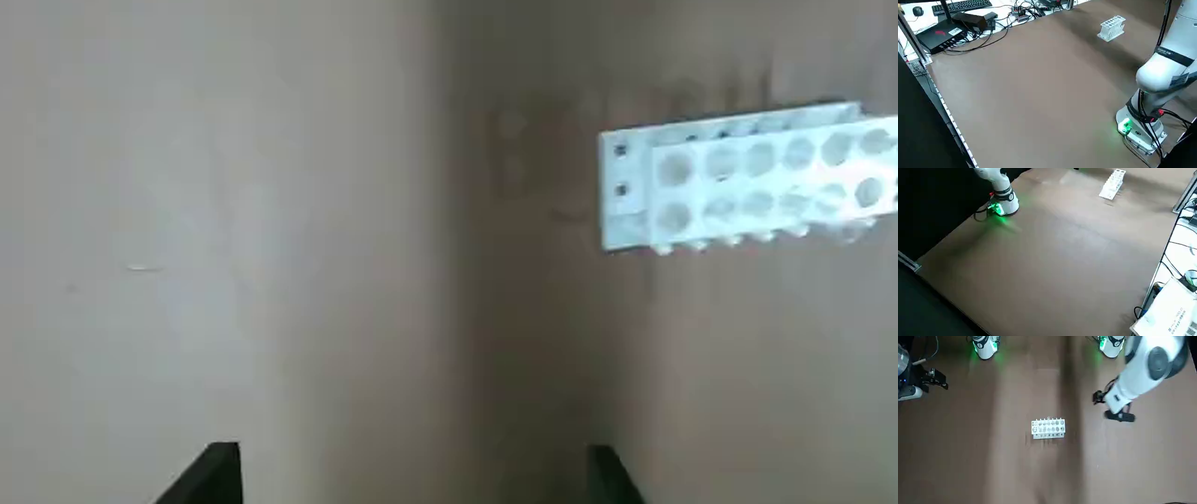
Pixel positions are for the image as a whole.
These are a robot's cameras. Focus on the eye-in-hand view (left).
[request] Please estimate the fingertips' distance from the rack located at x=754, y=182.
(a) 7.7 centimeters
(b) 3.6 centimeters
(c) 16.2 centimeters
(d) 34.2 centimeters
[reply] d
